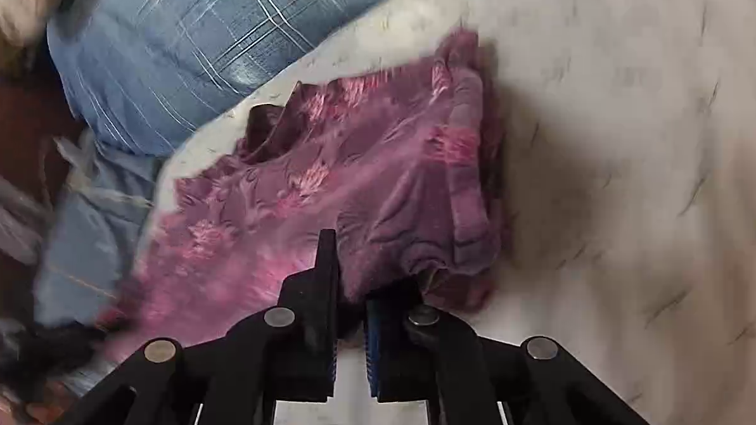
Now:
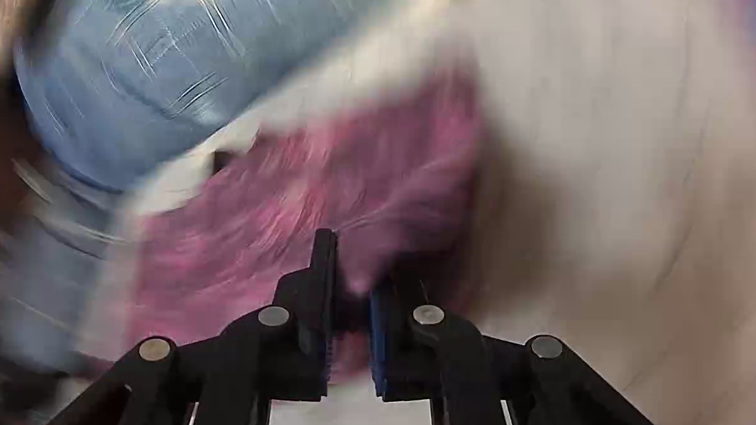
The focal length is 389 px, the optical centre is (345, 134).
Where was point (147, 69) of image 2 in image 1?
[184, 34]
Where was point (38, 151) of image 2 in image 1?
[73, 121]
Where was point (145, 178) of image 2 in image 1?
[180, 141]
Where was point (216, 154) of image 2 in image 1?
[253, 110]
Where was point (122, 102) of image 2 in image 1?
[158, 68]
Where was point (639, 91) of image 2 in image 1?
[662, 33]
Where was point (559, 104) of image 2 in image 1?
[587, 45]
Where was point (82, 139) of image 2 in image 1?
[117, 107]
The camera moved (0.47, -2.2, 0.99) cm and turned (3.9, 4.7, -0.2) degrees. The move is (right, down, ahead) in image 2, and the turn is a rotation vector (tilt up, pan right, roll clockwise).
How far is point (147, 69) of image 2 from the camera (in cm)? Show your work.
In image 1: (184, 34)
Lens distortion: too large to triangulate
Depth ≈ 53.9 cm
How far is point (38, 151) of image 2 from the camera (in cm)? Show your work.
In image 1: (73, 121)
Lens distortion: too large to triangulate
Depth ≈ 70.8 cm
